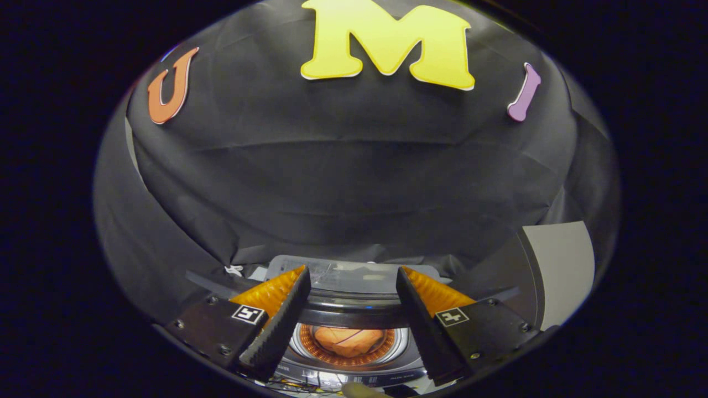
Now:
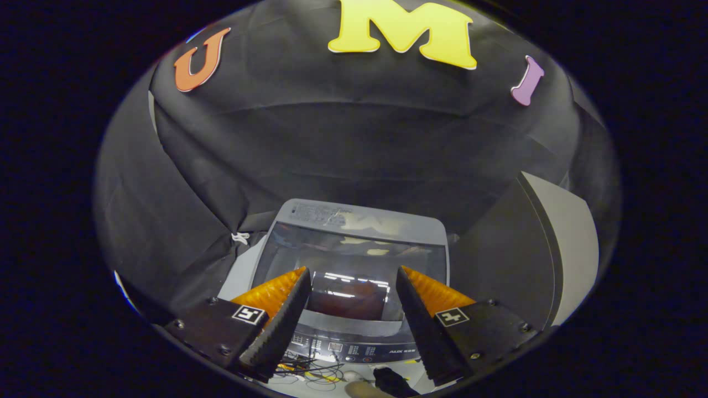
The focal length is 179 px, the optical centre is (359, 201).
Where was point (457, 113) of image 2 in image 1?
[445, 140]
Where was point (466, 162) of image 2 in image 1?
[456, 189]
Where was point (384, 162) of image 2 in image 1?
[373, 197]
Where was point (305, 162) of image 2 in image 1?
[294, 199]
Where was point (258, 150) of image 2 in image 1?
[247, 187]
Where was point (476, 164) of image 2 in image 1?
[467, 190]
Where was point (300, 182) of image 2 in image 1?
[291, 219]
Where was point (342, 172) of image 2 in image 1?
[332, 209]
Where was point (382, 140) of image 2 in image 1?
[371, 175]
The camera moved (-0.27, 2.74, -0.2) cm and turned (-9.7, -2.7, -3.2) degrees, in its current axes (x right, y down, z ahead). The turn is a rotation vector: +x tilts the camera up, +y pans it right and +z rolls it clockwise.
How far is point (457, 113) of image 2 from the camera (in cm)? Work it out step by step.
In image 1: (445, 140)
Lens distortion: too large to triangulate
Depth ≈ 28.8 cm
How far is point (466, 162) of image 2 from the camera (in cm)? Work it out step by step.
In image 1: (456, 189)
Lens distortion: too large to triangulate
Depth ≈ 39.4 cm
